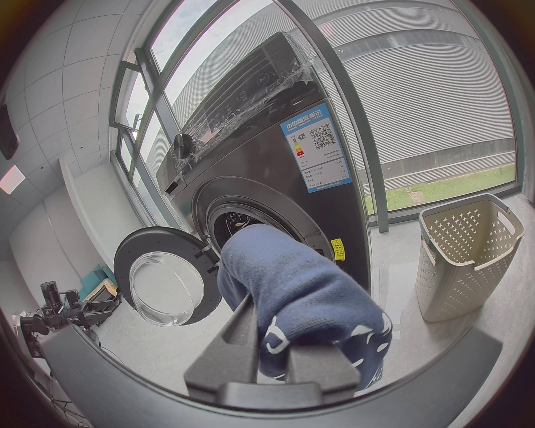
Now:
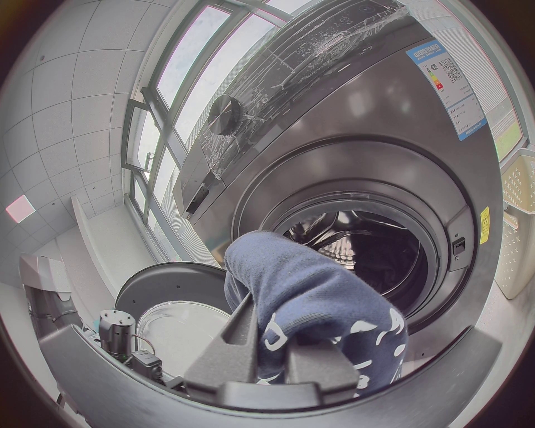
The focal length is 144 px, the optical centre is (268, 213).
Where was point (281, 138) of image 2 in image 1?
[210, 169]
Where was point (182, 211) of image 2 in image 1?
[162, 190]
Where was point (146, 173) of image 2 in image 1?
[134, 132]
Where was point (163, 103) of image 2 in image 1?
[155, 65]
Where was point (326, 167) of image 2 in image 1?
[233, 189]
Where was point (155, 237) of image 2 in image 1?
[139, 195]
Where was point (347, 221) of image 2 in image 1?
hidden
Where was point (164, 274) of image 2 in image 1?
[150, 234]
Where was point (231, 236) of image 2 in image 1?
[193, 212]
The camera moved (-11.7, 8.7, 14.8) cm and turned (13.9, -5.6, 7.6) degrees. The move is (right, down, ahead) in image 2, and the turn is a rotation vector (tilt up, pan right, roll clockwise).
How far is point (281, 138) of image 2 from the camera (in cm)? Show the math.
In image 1: (210, 169)
Lens distortion: small
Corrected for the turn = (210, 169) rotated by (-13.9, 5.6, -7.6) degrees = (225, 212)
Parallax in y = 212 - 138 = 74 px
Pixels from centre = 212 - 213 = -1 px
Depth = (focal length * move down - pixels from centre * move ahead) / parallax = (144 * 8.7 - (-1) * 14.8) / 74 = (1252.8 - (-14.8)) / 74 = 1267.6 / 74 = 17.1 cm
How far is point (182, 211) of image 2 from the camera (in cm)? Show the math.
In image 1: (162, 190)
Lens distortion: too large to triangulate
Depth ~ 34.3 cm
